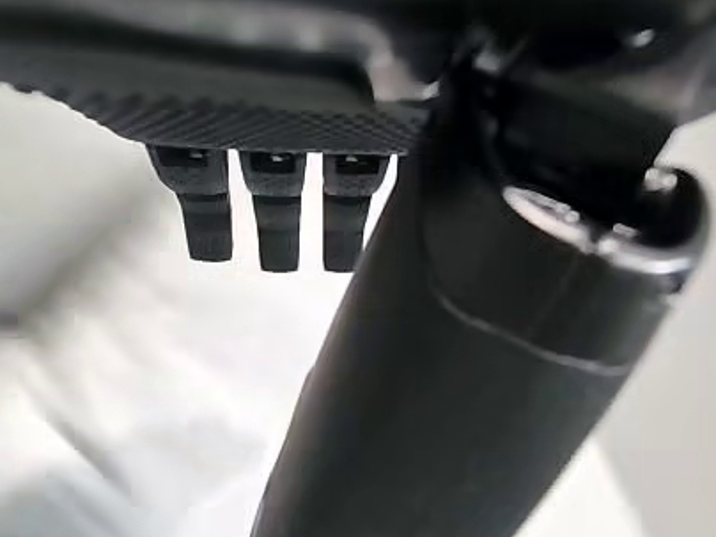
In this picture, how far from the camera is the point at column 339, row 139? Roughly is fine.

The camera sees the point at column 339, row 139 at a depth of 3 inches.

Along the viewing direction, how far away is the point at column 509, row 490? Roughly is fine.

The camera sees the point at column 509, row 490 at a depth of 3 inches.

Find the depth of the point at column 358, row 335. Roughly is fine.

The camera depth at the point at column 358, row 335 is 3 inches.

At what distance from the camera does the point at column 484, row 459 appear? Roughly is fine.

The point at column 484, row 459 lies at roughly 3 inches from the camera.

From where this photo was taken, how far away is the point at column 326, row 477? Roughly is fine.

The camera is separated from the point at column 326, row 477 by 3 inches.

